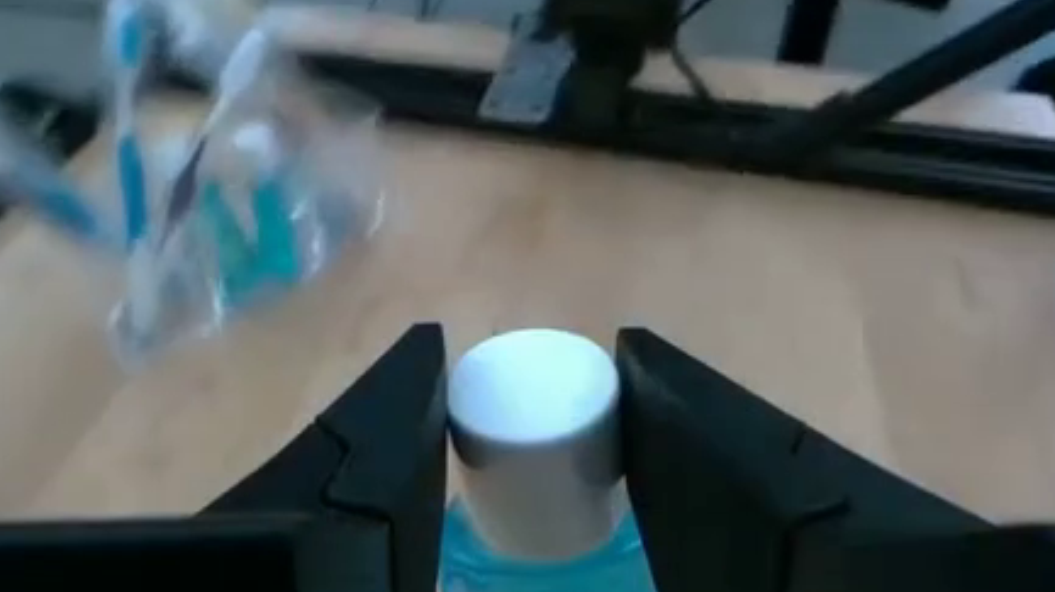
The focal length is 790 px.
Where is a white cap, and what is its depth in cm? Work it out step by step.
Pixel: (532, 383)
Endpoints: (529, 329), (542, 558)
Span in the image = √((542 - 529)² + (558 - 329)²) = 229 px
Physical span ≈ 3.0 cm
Depth = focal length × physical span / span in the image = 790 × 3.0 / 229 = 10.3 cm
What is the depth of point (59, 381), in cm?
40.3
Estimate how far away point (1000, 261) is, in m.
0.48
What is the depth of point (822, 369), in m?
0.41
